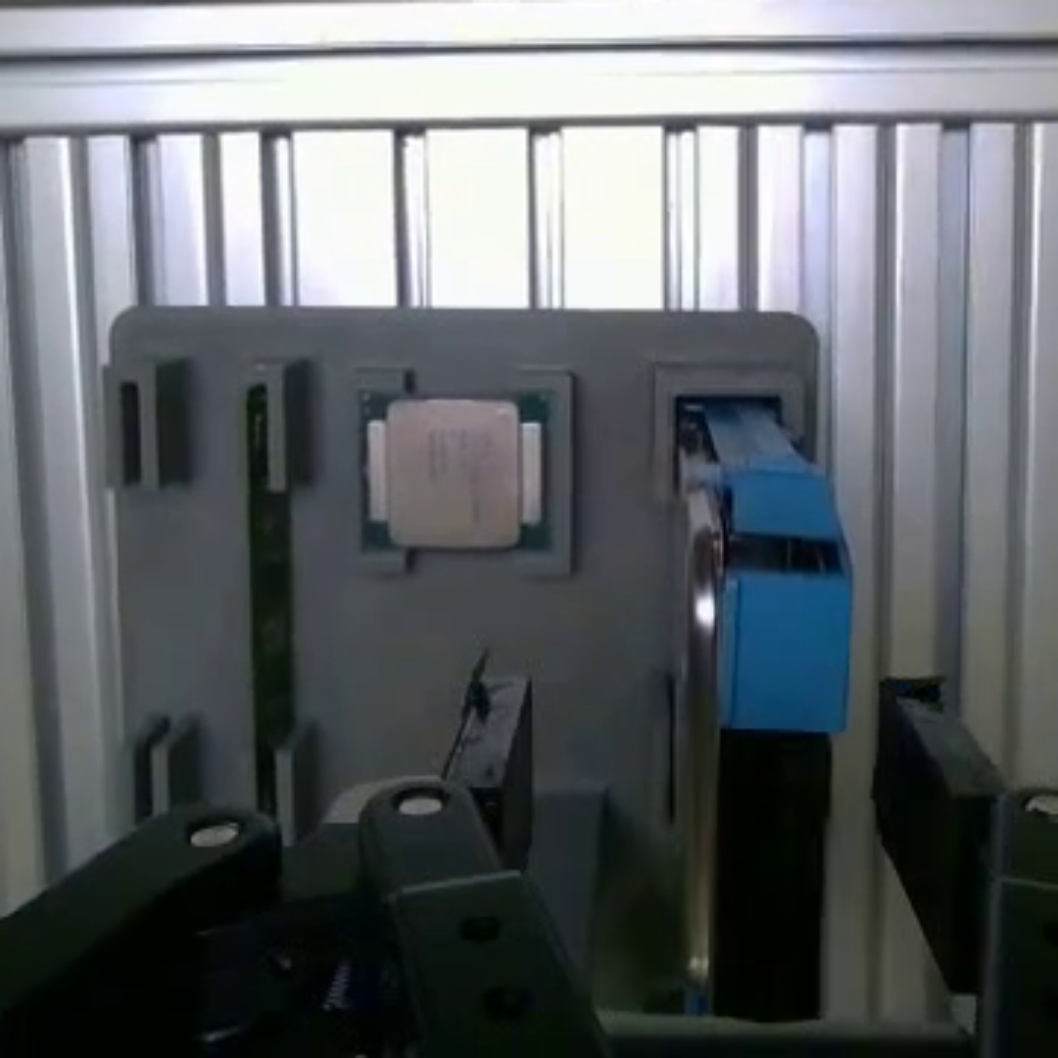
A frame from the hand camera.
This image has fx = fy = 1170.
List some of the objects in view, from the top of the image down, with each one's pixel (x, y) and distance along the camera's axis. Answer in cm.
- blue and black device: [786, 592], 18.8 cm
- gray plastic tray: [265, 633], 32.6 cm

